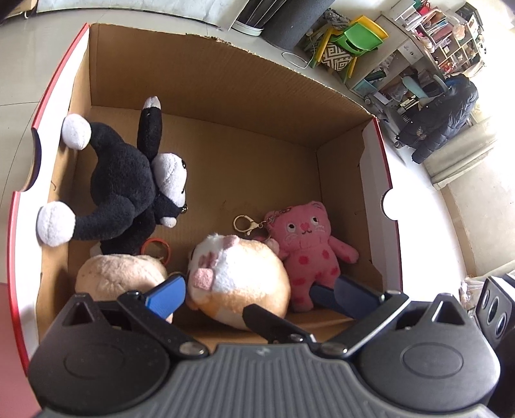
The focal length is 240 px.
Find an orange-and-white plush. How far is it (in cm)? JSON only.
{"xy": [233, 273], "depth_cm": 18.2}
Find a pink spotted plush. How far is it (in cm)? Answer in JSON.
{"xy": [308, 250], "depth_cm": 25.5}
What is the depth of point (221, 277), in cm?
17.7
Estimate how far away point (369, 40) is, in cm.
113.8
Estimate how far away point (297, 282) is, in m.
0.26
